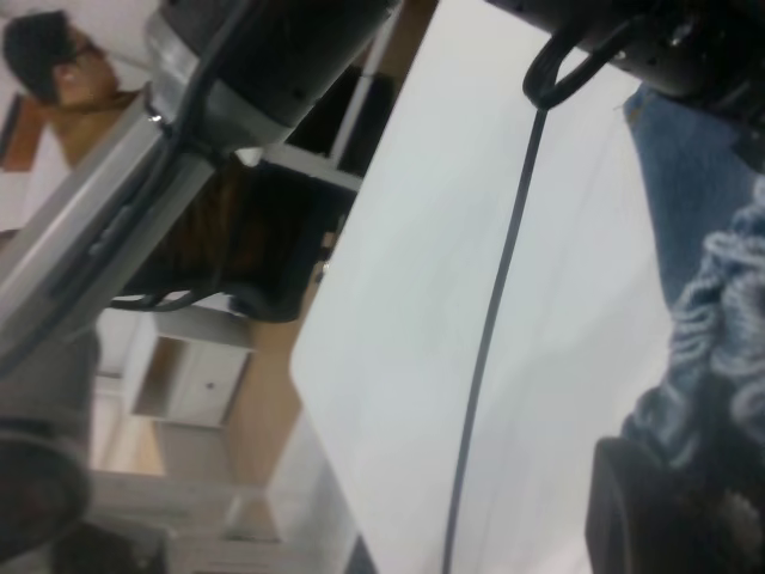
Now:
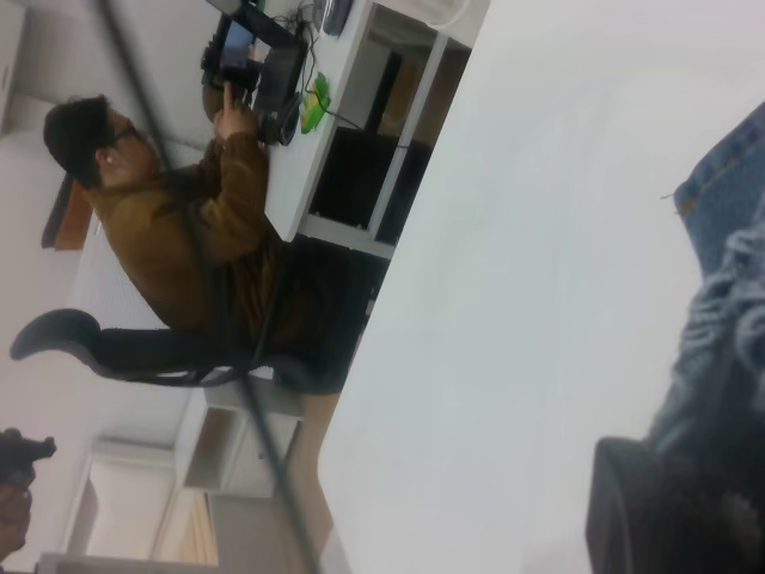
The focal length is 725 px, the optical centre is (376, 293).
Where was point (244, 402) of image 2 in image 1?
[194, 332]
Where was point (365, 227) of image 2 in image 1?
[327, 155]
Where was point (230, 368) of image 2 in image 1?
[187, 292]
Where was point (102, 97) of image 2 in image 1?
[61, 12]
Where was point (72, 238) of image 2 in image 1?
[22, 158]
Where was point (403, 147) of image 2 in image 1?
[367, 76]
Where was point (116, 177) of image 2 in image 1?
[75, 95]
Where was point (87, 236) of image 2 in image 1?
[38, 157]
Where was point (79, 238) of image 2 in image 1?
[29, 160]
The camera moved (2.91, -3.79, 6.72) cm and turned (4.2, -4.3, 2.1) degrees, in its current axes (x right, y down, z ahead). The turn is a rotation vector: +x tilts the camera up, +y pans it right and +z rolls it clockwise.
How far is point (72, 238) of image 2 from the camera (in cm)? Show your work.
Match in image 1: (22, 158)
Lens distortion: small
With the camera's turn undone = (22, 158) rotated by (-4.2, 4.3, -2.1) degrees = (87, 227)
Disparity in x = 87 − 72 = 15 px
Pixels from centre = 87 − 376 = -289 px
Depth = (focal length × move right − pixels from centre × move ahead) ÷ disparity = (725 × 2.91 − (-289) × 6.72) ÷ 15 = (2109.75 − (-1942.08)) ÷ 15 = 4051.83 ÷ 15 = 270.1 cm
